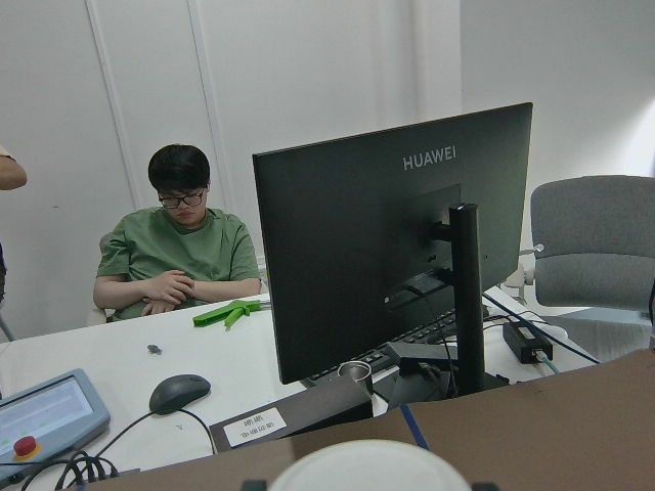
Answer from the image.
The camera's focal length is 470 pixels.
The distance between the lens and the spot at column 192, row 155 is 1.49 m.
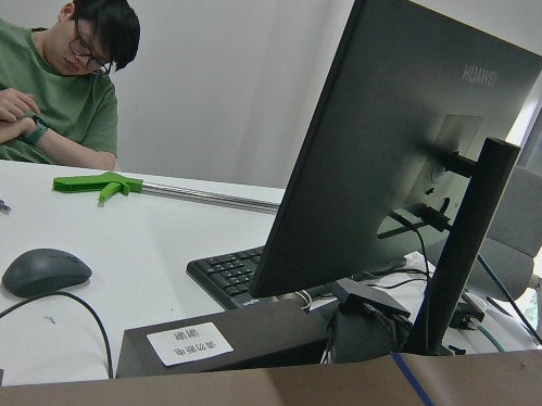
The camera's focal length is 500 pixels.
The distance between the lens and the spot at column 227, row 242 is 0.90 m.
